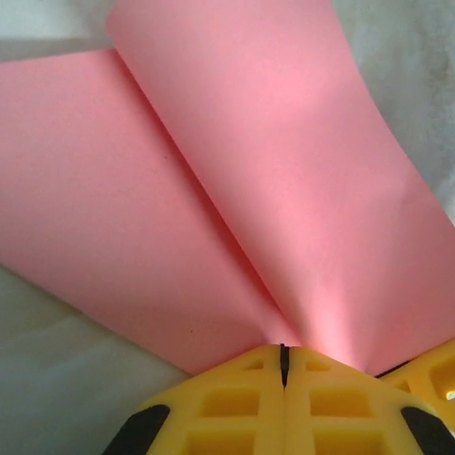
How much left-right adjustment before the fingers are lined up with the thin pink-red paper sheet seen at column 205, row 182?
Left: 1.6 centimeters.
